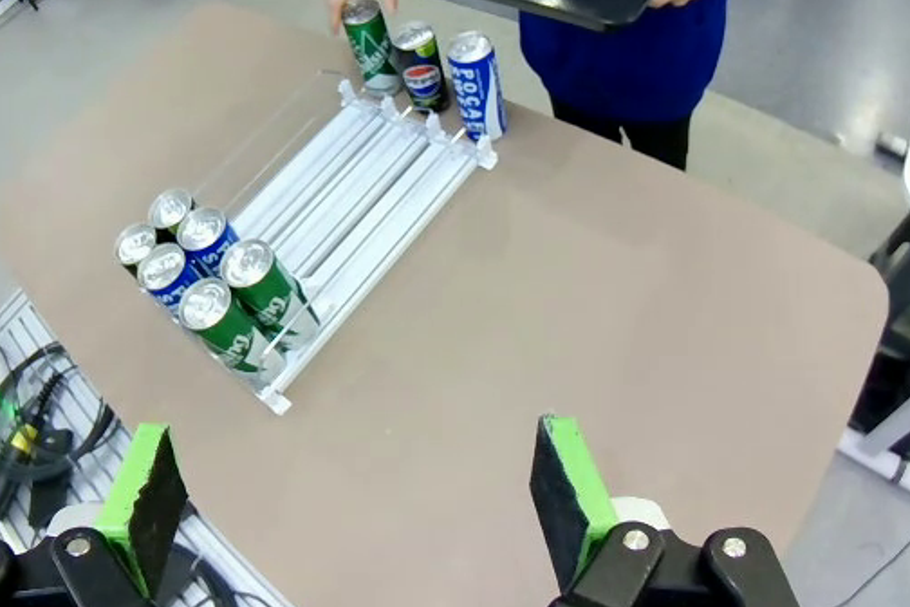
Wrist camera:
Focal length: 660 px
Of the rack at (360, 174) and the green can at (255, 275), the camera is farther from the rack.
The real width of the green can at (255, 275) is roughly 5.2cm.
